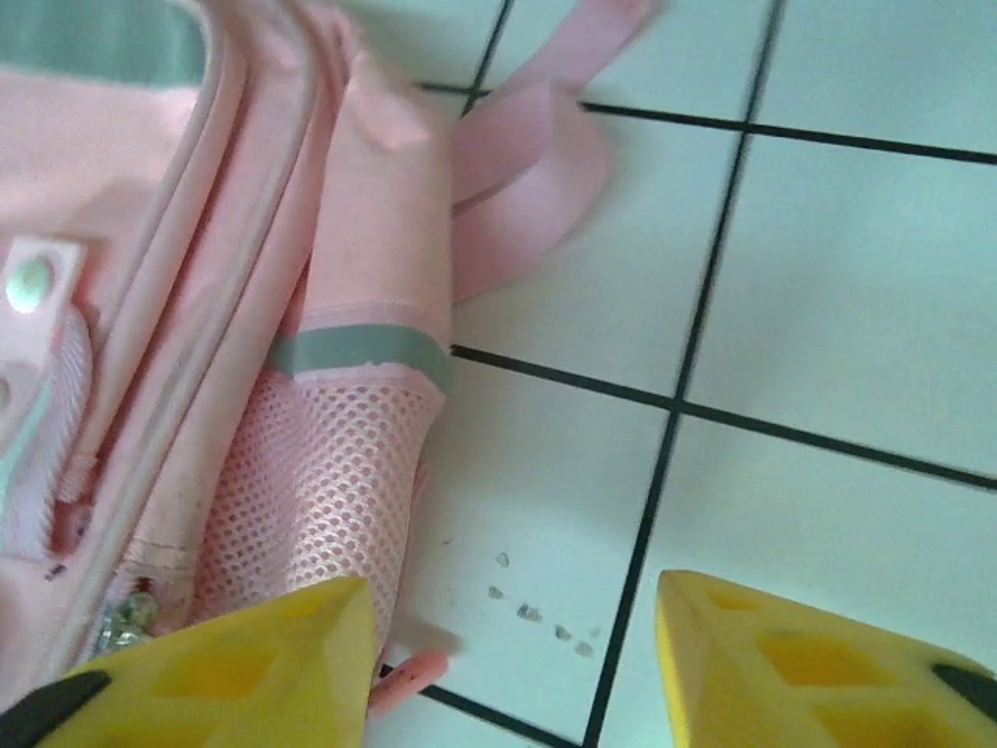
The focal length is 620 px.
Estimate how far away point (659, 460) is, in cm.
18.2
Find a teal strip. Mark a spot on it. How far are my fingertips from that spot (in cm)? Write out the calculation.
Where the fingertips would meet: at (511, 607), depth: about 9.3 cm
Teal strip: at (354, 343), depth: about 15.3 cm
Forward = object depth - fingertip depth = 15.3 - 9.3 = 6.0 cm
Right of the fingertips: about -3.8 cm
Down from the fingertips: about -4.4 cm
Total distance = sqrt(forward^2 + right^2 + down^2) = sqrt(6.0^2 + (-3.8)^2 + (-4.4)^2) = 8.4 cm
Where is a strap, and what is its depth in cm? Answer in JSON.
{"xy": [531, 156], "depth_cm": 21.5}
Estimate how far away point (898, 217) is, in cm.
18.9
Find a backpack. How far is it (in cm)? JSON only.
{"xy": [246, 225], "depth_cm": 16.4}
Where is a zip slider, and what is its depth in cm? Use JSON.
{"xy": [126, 624], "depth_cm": 14.0}
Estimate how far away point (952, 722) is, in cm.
5.4
